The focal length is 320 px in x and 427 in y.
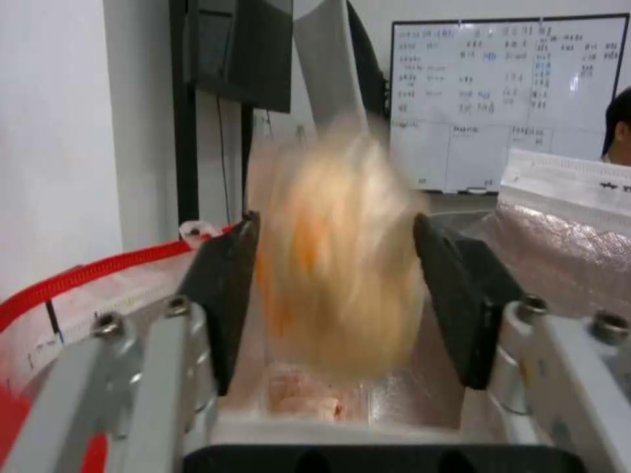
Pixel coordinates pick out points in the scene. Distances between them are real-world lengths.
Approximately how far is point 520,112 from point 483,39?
0.514 m

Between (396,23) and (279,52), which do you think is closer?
(279,52)

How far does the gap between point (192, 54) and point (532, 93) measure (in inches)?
102.97

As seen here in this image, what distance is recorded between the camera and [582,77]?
2.375 m

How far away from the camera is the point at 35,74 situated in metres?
0.682

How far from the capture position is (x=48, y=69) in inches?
26.63

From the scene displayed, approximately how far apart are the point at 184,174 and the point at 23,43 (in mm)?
364

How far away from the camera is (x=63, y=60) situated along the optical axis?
0.670 meters

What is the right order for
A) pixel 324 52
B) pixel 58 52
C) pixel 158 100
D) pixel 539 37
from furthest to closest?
1. pixel 539 37
2. pixel 324 52
3. pixel 158 100
4. pixel 58 52

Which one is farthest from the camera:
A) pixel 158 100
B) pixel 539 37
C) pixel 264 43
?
pixel 539 37

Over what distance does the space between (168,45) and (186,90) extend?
0.167 m

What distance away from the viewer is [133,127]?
748mm

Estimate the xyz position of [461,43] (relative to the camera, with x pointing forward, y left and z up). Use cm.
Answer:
(238.3, -109.9, 109.4)

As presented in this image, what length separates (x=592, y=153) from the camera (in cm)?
243.7

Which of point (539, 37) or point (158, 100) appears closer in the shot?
point (158, 100)

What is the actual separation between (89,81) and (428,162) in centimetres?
236.2

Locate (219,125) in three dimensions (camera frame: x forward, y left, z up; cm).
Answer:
(111.5, 33.4, 29.3)

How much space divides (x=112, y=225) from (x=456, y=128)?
2.456 metres

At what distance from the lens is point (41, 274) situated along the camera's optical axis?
0.766m

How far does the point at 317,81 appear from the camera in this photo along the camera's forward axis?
170.1cm

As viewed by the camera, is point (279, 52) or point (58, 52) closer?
point (58, 52)

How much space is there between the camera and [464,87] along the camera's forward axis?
244.2 centimetres

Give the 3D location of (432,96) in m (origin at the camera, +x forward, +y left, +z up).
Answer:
(2.477, -0.908, 0.827)
